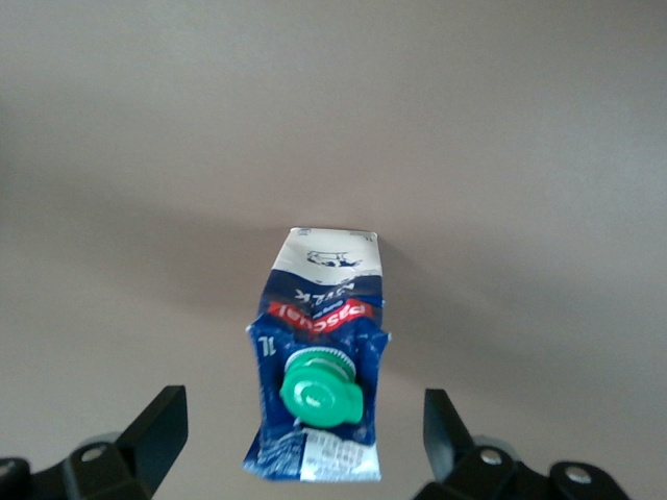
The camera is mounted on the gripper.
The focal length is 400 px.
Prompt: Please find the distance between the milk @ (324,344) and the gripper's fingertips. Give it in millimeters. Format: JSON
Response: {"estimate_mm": 23}

